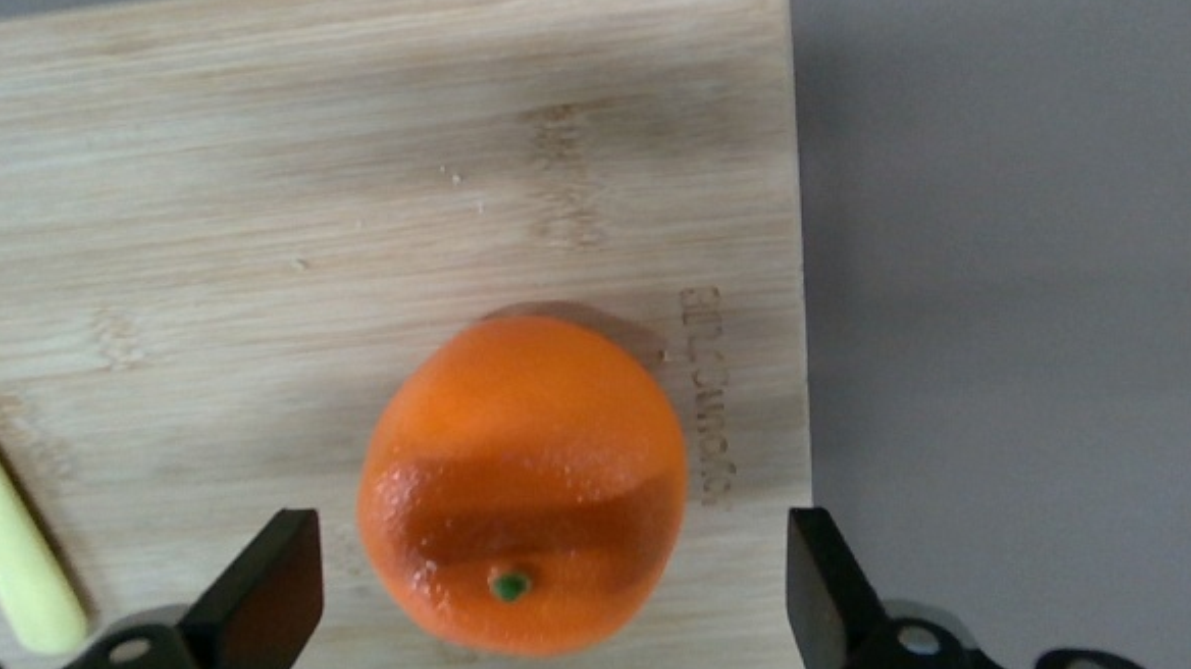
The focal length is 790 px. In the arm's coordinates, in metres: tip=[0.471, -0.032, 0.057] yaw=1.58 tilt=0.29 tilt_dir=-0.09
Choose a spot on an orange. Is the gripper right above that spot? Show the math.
Orange: pixel (525, 482)
Where the gripper would land: (556, 525)
Offset right in the image ≈ -0.006 m
Offset up in the image ≈ 0.013 m
Image right, in the arm's axes = (cos(yaw), sin(yaw)) = (cos(1.58), sin(1.58)) = (-0.009, 1.000)
Image up, in the arm's axes = (-sin(yaw), cos(yaw)) = (-1.000, -0.009)
Move = offset right × image right + offset up × image up = -0.006 × (-0.009, 1.000) + 0.013 × (-1.000, -0.009) = (-0.013, -0.006) m
New position = tip + move = (0.471, -0.032) + (-0.013, -0.006) = (0.458, -0.038) m
Distance to move = √((-0.013)² + (-0.006)²) = 0.014 m
Lined up (within 0.02 m)? 0.014 < 0.02, so yes
